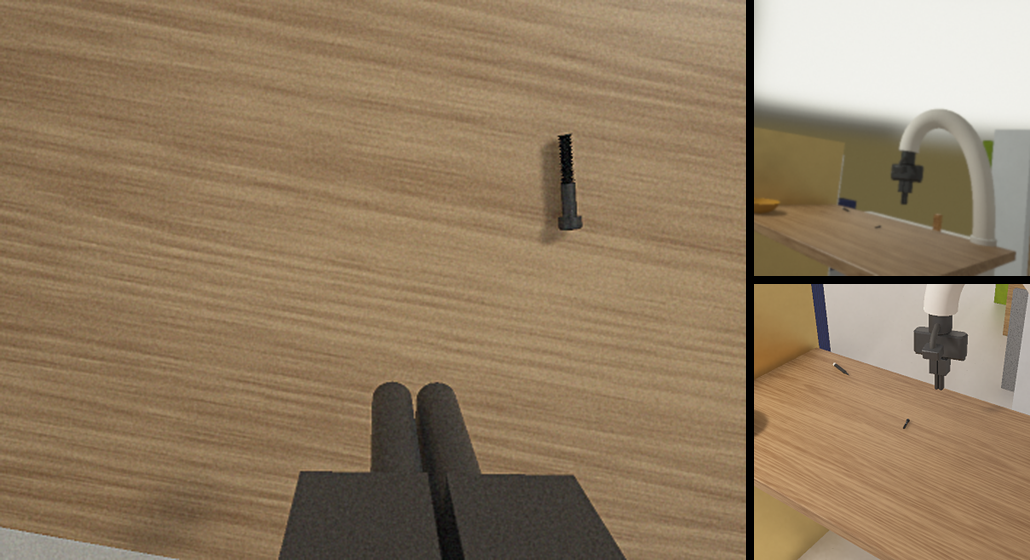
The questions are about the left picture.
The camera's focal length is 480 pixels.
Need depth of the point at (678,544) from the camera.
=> Approximately 23.1 cm.
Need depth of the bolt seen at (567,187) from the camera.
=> Approximately 19.2 cm.
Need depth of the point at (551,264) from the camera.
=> Approximately 20.6 cm.
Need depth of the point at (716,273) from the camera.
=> Approximately 20.4 cm.
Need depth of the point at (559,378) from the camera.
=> Approximately 21.7 cm.
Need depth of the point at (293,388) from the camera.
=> Approximately 22.4 cm.
